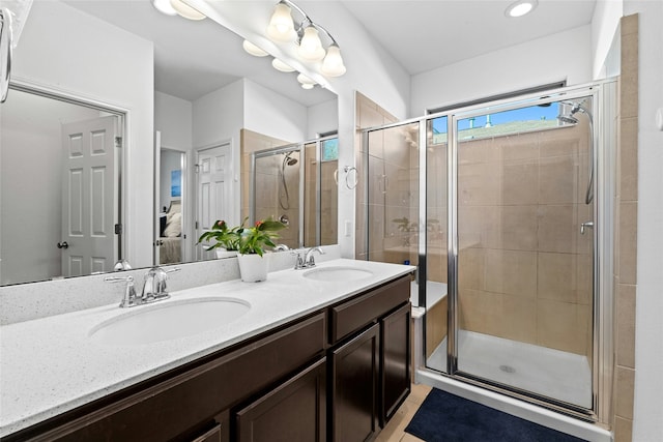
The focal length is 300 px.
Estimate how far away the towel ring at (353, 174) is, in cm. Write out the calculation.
Edges: (349, 165), (352, 189)
Physical span ≈ 18.0 cm
Span in the image = √((352 − 349)² + (189 − 165)²) = 24 px
Depth = focal length × physical span ÷ span in the image = 300 × 18.0 ÷ 24 = 225.0 cm
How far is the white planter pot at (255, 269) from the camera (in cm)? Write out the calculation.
Edges: (239, 268), (268, 268)
Physical span ≈ 13.3 cm
Span in the image = 268 − 239 = 29 px
Depth = focal length × physical span ÷ span in the image = 300 × 13.3 ÷ 29 = 137.6 cm
